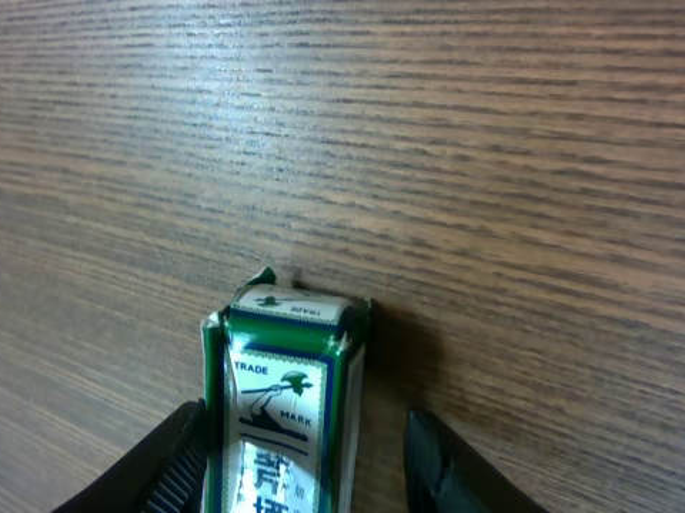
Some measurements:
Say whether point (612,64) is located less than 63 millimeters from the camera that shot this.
no
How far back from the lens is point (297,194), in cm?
The depth is 11.2 centimeters.
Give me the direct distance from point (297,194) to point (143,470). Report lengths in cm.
Around 7.0 centimeters, point to point.
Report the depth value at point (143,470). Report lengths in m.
It's 0.062 meters away.
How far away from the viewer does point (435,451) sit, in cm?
It's roughly 7.3 centimeters from the lens.
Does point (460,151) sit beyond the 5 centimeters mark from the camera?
yes
